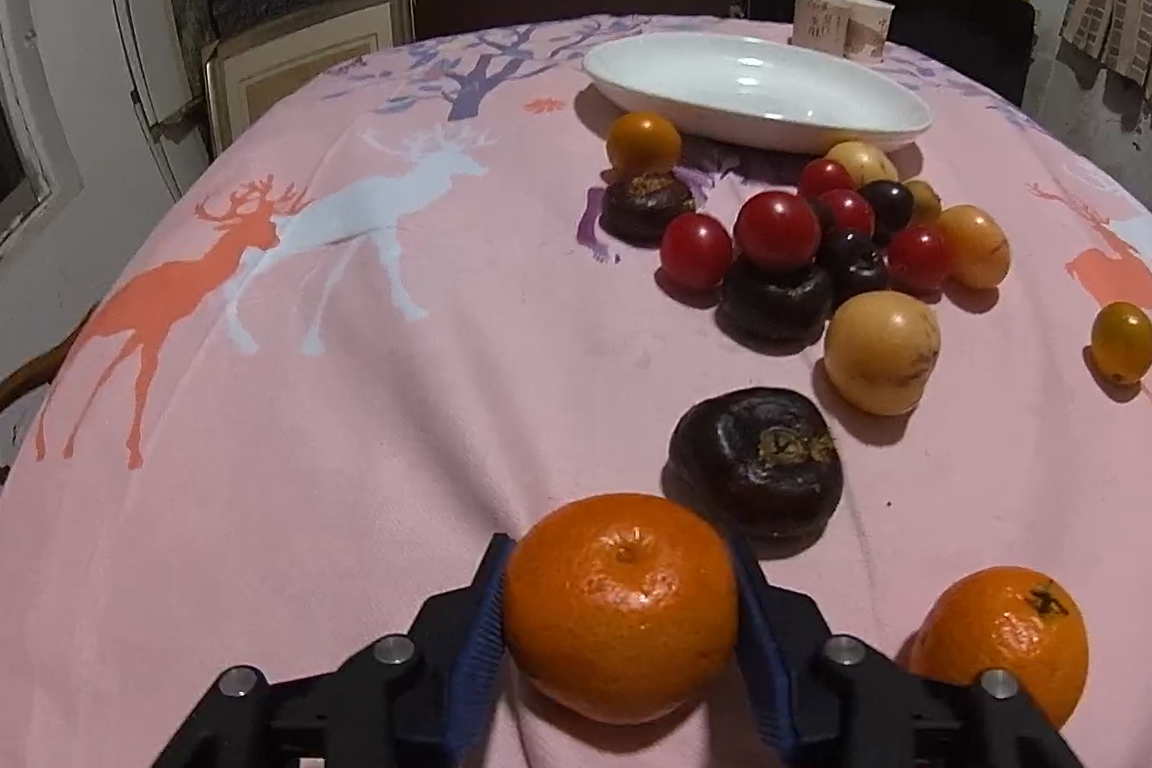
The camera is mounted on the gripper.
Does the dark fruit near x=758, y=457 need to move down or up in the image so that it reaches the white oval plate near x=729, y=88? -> up
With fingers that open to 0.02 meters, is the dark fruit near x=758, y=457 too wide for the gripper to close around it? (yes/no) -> Yes
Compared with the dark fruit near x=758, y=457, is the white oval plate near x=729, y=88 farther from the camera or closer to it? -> farther
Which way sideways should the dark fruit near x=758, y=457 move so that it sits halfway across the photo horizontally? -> left
